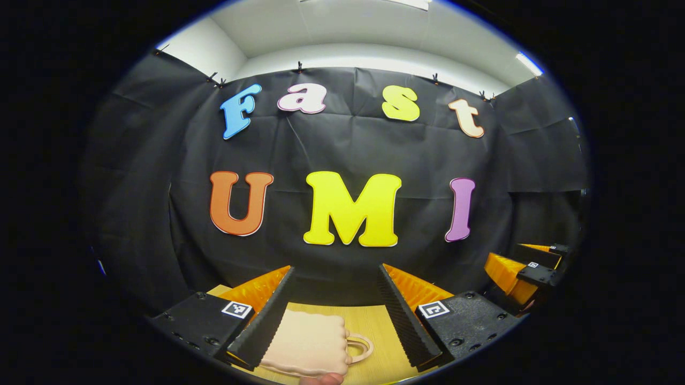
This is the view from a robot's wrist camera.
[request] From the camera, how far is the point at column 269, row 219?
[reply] The photo places the point at column 269, row 219 at a depth of 59.5cm.
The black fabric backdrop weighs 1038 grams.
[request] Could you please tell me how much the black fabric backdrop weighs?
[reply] The black fabric backdrop weighs 1038 grams.
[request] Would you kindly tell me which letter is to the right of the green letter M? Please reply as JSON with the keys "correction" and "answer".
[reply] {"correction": "The letter M is yellow, not green.", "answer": "I"}
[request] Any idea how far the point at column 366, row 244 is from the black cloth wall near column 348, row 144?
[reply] The point at column 366, row 244 and the black cloth wall near column 348, row 144 sit about 43.4cm from each other.
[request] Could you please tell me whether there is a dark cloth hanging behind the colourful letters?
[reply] Yes, there is.
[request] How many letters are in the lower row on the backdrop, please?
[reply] Three letters.
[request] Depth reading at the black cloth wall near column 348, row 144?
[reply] In this image, the depth of the black cloth wall near column 348, row 144 is roughly 63.0cm.
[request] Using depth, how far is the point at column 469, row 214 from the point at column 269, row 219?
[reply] The 3D distance between the point at column 469, row 214 and the point at column 269, row 219 comes to 84.9cm.
